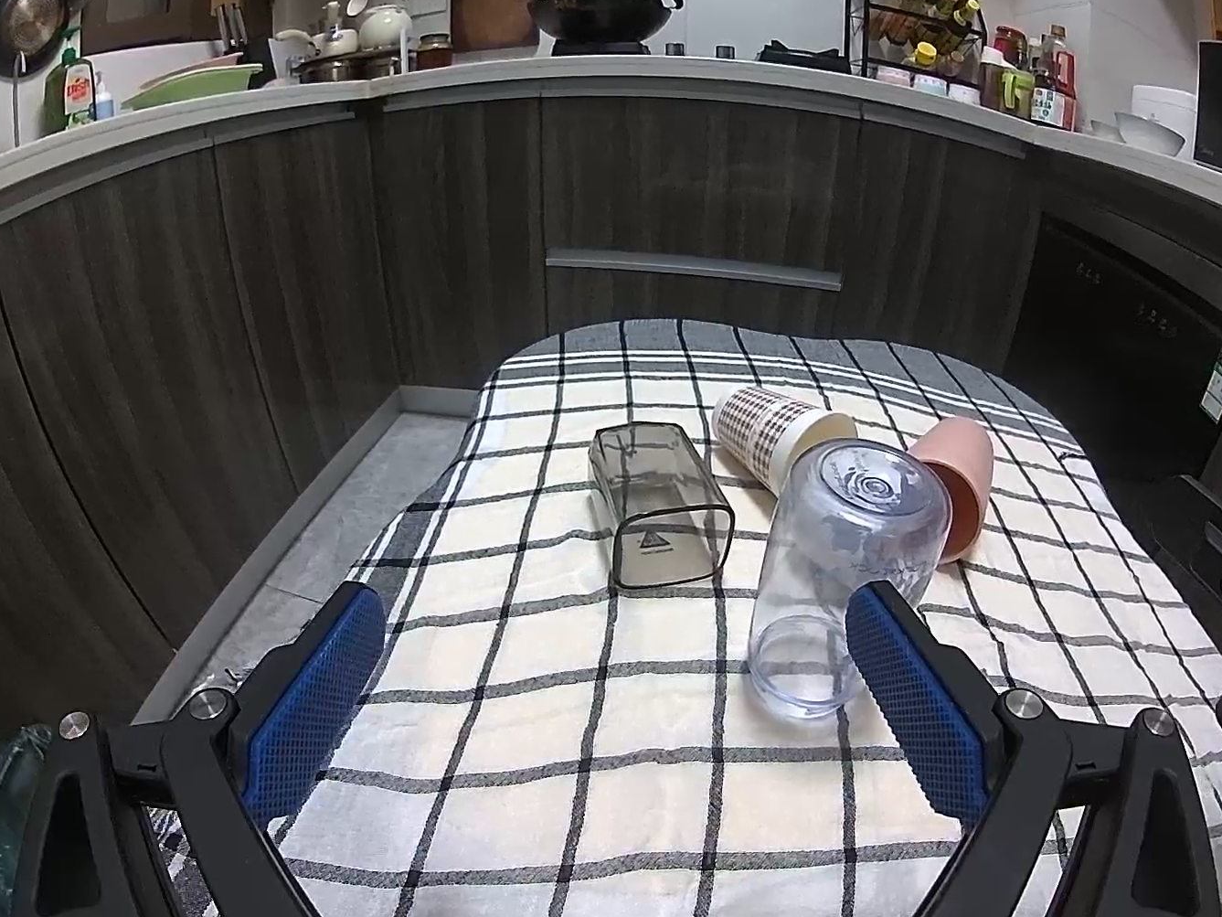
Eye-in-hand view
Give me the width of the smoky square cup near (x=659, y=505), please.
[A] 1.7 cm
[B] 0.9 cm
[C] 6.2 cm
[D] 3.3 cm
[C]
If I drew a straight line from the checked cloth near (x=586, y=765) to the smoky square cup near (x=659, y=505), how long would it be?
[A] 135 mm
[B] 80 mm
[A]
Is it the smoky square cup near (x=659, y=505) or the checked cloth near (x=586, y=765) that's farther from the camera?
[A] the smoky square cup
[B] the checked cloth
[A]
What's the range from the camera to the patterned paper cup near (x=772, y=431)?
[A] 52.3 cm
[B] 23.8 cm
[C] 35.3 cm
[C]
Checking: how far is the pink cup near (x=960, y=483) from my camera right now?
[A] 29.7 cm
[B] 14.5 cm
[A]
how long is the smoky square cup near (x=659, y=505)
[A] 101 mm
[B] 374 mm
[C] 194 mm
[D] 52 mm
[A]
